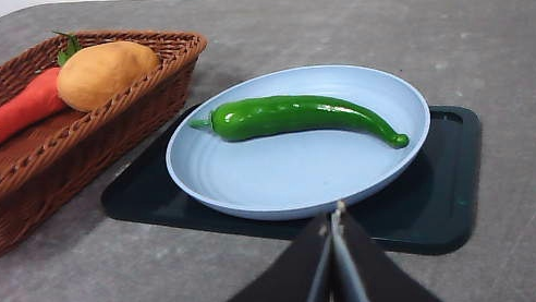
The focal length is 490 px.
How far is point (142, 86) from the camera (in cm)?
39.6
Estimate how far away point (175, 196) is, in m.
0.357
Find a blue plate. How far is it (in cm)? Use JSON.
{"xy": [291, 180], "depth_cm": 35.4}
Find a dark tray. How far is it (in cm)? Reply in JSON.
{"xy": [439, 196], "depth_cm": 32.1}
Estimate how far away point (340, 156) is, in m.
0.373
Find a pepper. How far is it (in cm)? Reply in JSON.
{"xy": [303, 116], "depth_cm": 39.6}
